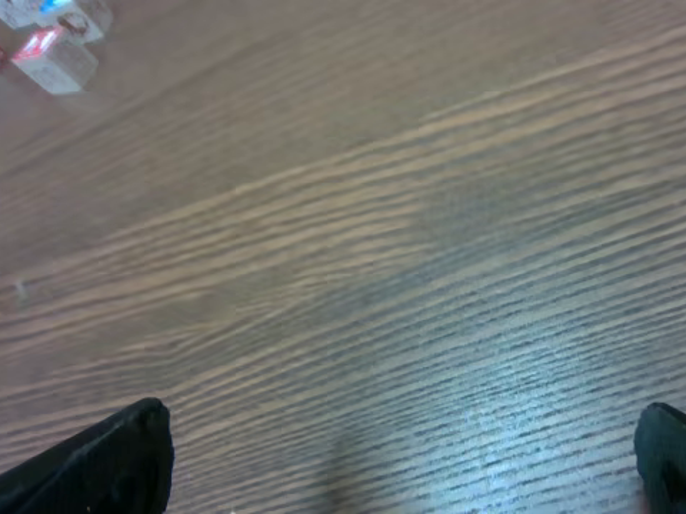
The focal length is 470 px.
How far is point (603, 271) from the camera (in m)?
0.149
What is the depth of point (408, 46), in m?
0.239
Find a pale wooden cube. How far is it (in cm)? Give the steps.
Pixel: (55, 59)
Edge pixels: (39, 83), (75, 41)
Span in the image = √((75 - 39)² + (83 - 41)²) = 55 px
Real span ≈ 3.8 cm
Depth = focal length · real span / span in the image = 470 · 3.8 / 55 = 32.5 cm
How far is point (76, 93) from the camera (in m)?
0.323
